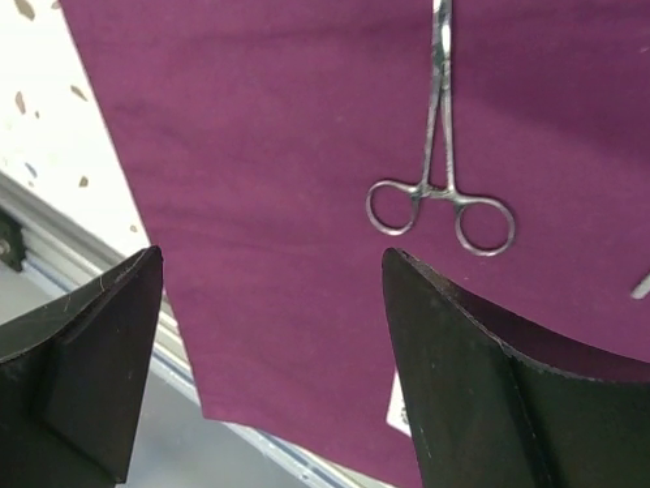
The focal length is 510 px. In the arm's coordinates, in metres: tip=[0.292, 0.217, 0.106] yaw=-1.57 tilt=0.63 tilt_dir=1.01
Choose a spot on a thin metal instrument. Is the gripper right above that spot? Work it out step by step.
Thin metal instrument: at (417, 191)
Spot straight below the gripper: (389, 139)
Error right in the picture ≈ 0.015 m
Error up in the picture ≈ -0.021 m
Picture right, in the arm's axes = (cos(yaw), sin(yaw)) = (cos(-1.57), sin(-1.57)) = (0.001, -1.000)
Picture up, in the arm's axes = (-sin(yaw), cos(yaw)) = (1.000, 0.001)
Move = error right × picture right + error up × picture up = 0.015 × (0.001, -1.000) + (-0.021) × (1.000, 0.001) = (-0.021, -0.015) m
Goal = tip + move = (0.292, 0.217) + (-0.021, -0.015) = (0.271, 0.202) m
Distance to move = √((-0.021)² + (-0.015)²) = 0.026 m
Lined up (within 0.02 m)? 0.026 ≥ 0.02, so no
